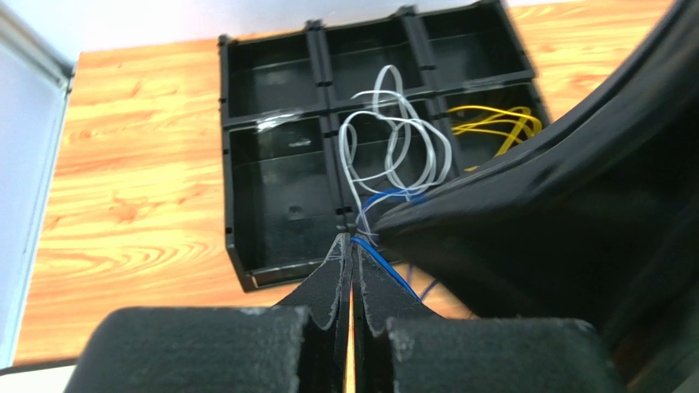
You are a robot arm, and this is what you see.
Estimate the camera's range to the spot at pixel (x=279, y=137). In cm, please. Roughly 42.6 cm.
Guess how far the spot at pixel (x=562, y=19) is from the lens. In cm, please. Roughly 53.5 cm.
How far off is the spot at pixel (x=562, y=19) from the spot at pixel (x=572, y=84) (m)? Roughly 0.121 m.
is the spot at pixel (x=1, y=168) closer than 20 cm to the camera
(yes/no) No.
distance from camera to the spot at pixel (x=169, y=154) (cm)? Roughly 47.4 cm.
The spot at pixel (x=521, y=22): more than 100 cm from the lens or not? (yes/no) No.
